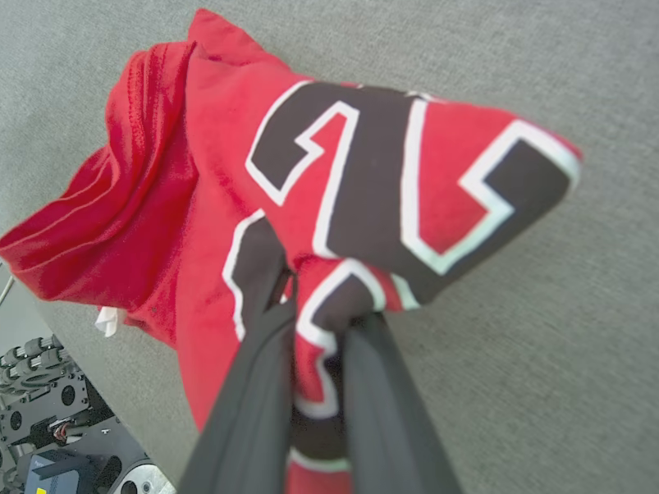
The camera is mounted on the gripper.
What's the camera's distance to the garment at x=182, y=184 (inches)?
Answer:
~6.8in
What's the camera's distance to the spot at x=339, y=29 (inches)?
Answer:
~8.6in
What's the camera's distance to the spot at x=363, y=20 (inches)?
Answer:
~8.4in
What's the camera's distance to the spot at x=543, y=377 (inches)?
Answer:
~6.3in
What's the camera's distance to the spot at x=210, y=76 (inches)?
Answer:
~5.9in
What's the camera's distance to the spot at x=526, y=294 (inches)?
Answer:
~6.5in
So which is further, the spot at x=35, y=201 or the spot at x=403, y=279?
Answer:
the spot at x=35, y=201
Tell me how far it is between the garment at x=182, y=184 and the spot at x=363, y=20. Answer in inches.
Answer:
~5.3in
